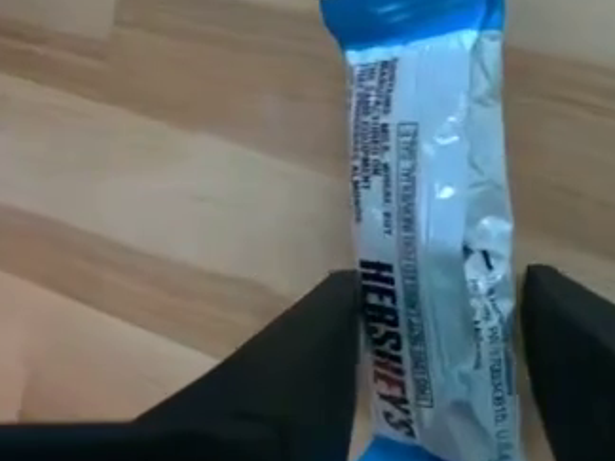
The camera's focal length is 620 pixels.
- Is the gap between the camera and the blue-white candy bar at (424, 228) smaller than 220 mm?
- Yep
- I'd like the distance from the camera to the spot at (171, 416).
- 61 mm
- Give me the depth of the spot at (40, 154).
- 142 mm
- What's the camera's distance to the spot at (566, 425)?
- 84 mm
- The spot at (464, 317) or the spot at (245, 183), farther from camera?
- The spot at (245, 183)
